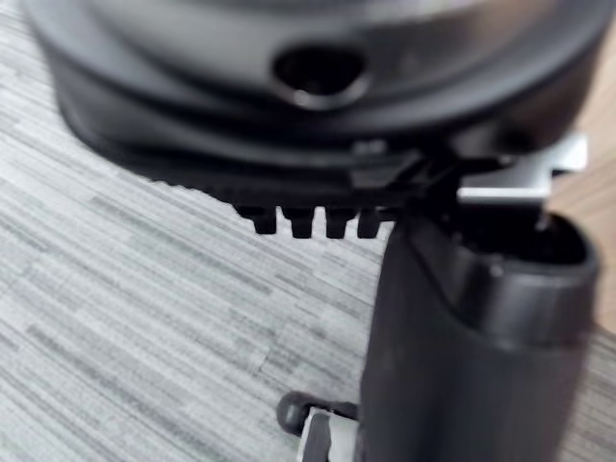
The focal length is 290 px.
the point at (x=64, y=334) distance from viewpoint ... 47.4 centimetres.
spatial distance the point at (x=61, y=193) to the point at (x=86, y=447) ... 46.8 centimetres.
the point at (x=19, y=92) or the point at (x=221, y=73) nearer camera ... The point at (x=221, y=73).
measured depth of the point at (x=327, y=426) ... 38.4 centimetres.
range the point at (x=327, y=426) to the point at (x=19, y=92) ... 101.5 centimetres.
